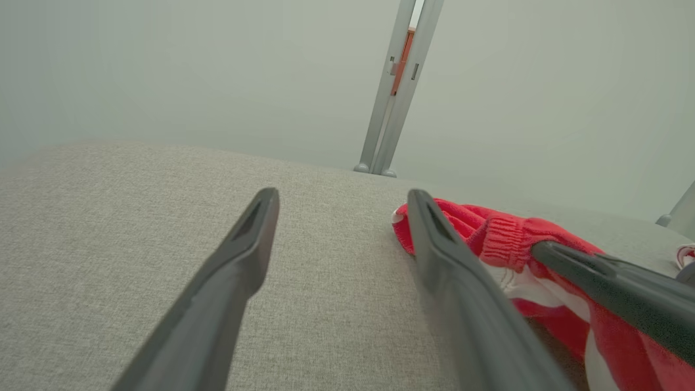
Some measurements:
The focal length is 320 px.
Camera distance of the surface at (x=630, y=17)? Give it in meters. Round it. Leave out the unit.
0.68
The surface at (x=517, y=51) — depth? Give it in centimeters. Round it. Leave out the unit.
69
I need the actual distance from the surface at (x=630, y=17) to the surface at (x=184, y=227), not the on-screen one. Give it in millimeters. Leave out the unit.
955
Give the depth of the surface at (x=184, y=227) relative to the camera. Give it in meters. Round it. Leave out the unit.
0.29
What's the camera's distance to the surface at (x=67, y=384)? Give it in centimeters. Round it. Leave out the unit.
17
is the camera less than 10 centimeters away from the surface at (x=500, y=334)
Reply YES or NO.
YES
